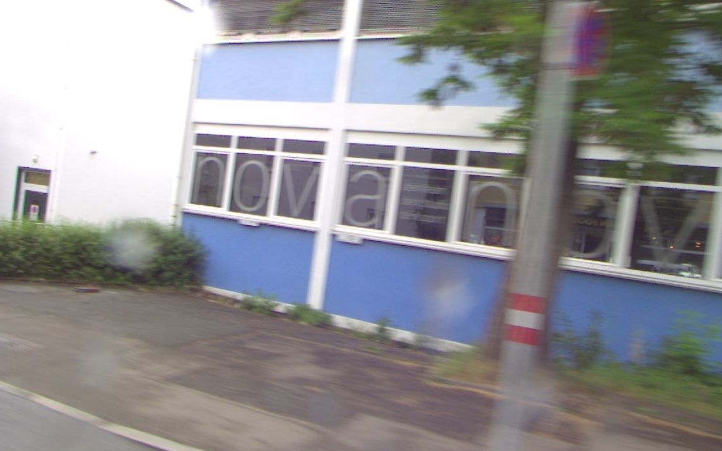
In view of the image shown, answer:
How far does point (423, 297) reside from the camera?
1189cm

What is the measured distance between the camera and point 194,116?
14778 mm

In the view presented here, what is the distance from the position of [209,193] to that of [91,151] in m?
6.82

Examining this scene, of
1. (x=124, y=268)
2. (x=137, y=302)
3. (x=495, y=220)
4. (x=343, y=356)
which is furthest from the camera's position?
(x=495, y=220)

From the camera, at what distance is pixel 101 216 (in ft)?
66.4

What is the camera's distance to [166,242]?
44.5 ft

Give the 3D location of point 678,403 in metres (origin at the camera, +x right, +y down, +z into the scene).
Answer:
(3.31, 1.80, 6.78)

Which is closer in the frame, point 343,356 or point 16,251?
point 343,356

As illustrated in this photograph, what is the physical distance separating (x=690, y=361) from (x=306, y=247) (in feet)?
23.7

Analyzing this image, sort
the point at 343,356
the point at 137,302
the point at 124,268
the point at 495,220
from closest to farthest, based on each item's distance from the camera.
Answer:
1. the point at 343,356
2. the point at 137,302
3. the point at 124,268
4. the point at 495,220

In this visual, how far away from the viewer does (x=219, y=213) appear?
47.0 feet

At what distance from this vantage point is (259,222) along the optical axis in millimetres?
13664

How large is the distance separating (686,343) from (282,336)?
18.0ft

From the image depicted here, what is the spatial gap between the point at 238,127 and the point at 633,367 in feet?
30.2

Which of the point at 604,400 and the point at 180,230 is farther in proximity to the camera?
the point at 180,230

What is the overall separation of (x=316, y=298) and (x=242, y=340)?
5.22m

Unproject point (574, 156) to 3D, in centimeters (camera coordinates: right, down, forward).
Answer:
(215, -66, 658)

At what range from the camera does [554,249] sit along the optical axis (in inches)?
259

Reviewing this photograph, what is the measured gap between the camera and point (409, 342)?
37.4ft

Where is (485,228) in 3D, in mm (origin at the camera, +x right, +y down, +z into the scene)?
(4118, 108, 21375)

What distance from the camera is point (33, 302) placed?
893 centimetres

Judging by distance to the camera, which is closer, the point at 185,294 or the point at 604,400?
the point at 604,400

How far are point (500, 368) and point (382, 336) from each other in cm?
475
